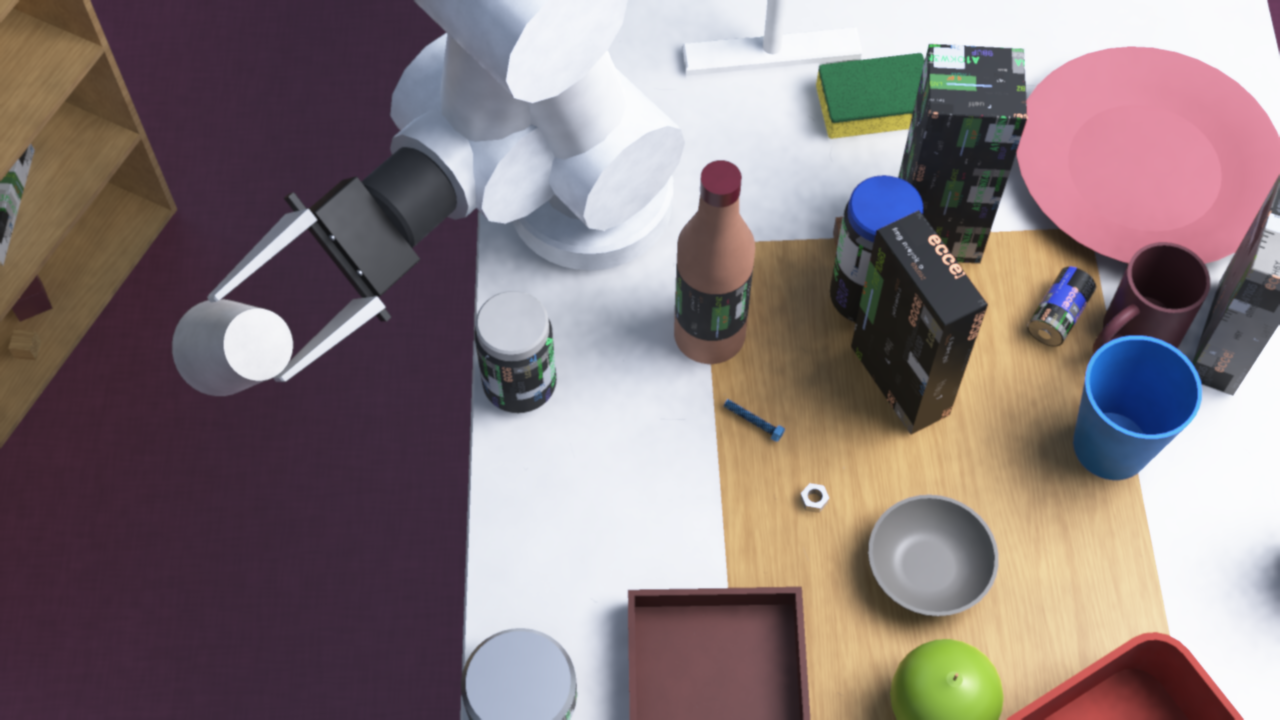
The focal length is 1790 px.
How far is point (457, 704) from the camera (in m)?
2.18
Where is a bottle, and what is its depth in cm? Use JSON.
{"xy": [714, 270], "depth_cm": 134.8}
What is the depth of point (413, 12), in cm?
268.9
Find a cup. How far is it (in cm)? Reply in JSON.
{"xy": [1135, 402], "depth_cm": 142.9}
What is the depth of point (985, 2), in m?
1.66
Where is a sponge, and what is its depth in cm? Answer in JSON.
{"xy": [869, 94], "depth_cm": 156.7}
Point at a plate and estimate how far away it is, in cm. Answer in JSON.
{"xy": [1148, 152], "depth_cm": 157.1}
